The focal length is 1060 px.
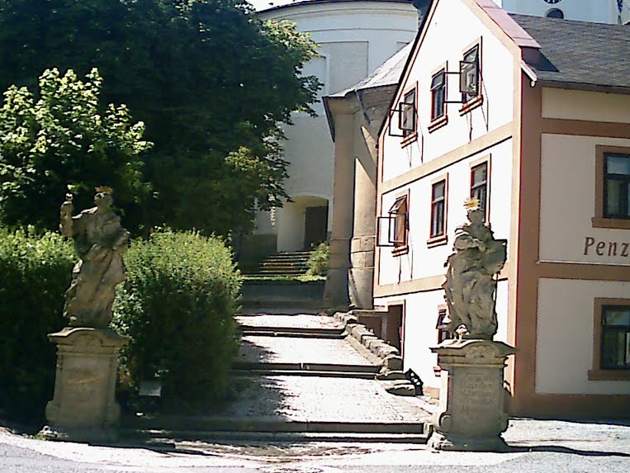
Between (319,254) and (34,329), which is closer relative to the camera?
(34,329)

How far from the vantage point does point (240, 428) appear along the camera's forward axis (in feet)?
55.0

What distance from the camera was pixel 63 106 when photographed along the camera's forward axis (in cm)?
2086

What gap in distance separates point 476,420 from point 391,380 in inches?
292

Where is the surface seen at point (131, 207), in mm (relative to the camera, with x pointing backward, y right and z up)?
(-24512, -4253, 670)

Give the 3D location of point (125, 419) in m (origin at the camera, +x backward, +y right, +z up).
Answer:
(-16.10, -2.87, -2.78)

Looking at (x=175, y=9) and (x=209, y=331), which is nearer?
(x=209, y=331)

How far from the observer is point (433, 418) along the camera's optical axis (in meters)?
15.7

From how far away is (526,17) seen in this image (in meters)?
23.3

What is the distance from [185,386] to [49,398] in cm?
238

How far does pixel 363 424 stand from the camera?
17.3m

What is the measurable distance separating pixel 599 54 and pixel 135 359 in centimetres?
1152

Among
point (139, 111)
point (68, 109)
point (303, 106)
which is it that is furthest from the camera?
point (303, 106)

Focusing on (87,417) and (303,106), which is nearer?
(87,417)

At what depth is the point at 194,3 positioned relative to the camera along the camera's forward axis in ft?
102

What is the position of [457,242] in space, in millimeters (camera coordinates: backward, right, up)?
(-15668, 2101, -84)

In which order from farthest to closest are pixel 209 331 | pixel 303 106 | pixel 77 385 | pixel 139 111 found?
1. pixel 303 106
2. pixel 139 111
3. pixel 209 331
4. pixel 77 385

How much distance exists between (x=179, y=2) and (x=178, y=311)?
16.3 m

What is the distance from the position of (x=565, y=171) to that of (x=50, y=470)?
12.1 meters

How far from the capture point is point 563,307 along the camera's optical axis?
19697 millimetres

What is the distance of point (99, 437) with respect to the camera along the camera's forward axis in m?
14.4

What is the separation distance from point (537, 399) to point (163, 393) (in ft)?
22.2

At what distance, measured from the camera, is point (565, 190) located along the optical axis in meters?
19.9
